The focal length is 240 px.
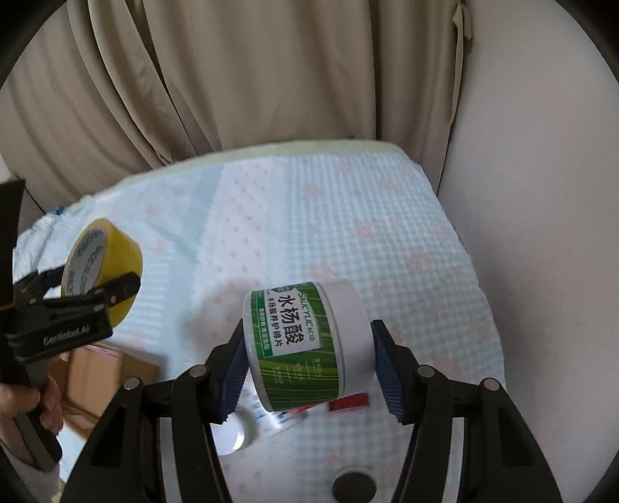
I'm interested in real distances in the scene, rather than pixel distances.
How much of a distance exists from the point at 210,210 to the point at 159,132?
456 millimetres

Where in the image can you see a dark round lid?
(354,488)

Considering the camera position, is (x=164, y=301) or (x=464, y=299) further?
(x=164, y=301)

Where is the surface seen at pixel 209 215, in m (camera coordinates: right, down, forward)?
(-0.214, -0.103, 0.475)

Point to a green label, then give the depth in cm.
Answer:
(302, 341), 9.6 cm

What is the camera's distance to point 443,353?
0.913 feet

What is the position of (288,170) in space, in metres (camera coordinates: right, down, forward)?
(-0.048, -0.216, 0.526)

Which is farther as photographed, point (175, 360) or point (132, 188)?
point (132, 188)

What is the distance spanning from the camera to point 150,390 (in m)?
0.06

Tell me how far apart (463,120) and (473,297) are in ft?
1.57

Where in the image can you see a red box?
(348, 401)

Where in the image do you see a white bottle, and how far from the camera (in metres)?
(236,430), 0.227 metres

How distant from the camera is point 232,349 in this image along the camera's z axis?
0.09 metres

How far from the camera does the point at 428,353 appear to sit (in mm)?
283

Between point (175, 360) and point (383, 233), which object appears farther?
point (383, 233)

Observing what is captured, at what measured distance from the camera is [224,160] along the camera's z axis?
1.925ft

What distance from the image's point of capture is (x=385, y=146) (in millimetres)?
573

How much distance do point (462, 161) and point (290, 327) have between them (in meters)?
0.67

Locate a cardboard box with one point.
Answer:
[97,372]

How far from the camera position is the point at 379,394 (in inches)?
10.29

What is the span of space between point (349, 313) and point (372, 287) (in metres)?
0.26

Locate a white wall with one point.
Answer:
(542, 194)

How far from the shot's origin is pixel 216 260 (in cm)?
40.8
